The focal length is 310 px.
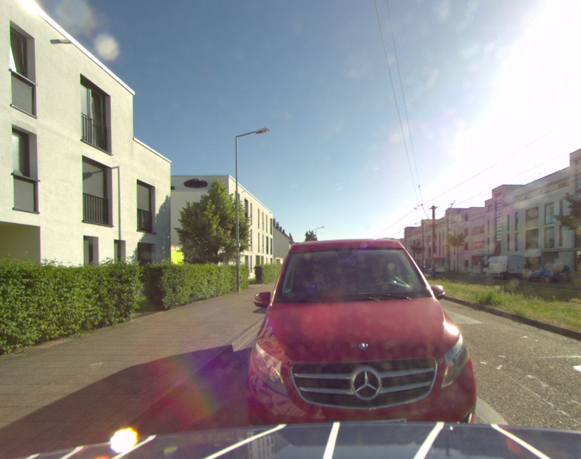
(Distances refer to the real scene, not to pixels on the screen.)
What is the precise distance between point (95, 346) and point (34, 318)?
3.49 feet

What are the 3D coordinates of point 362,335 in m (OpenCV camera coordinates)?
(0.60, 0.86, 2.34)

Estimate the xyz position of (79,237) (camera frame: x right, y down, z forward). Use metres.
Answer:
(-7.15, 0.38, 12.02)

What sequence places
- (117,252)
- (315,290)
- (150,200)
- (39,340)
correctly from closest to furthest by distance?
(315,290), (39,340), (117,252), (150,200)

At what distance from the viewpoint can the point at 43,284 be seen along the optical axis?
238 inches

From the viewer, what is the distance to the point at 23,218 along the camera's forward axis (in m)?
10.2

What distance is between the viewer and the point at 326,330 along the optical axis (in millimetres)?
2490

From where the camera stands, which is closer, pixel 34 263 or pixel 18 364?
pixel 18 364

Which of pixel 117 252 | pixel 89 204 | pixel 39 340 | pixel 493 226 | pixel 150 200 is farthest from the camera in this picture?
pixel 493 226

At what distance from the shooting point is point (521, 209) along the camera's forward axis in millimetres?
37336

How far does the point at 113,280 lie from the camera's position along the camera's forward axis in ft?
25.4

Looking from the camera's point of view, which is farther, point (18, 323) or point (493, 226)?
point (493, 226)

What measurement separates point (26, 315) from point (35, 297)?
0.34 meters

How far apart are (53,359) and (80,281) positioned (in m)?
1.74

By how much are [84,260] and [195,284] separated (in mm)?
3913

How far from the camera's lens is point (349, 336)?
233cm

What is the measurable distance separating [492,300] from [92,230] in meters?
14.3

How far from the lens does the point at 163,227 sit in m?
17.3

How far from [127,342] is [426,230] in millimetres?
78394

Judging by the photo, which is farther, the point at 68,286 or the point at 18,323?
the point at 68,286

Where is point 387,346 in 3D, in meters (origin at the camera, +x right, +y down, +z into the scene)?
(0.75, 0.88, 2.16)

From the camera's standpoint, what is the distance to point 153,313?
10.5 meters

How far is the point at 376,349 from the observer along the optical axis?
212 cm
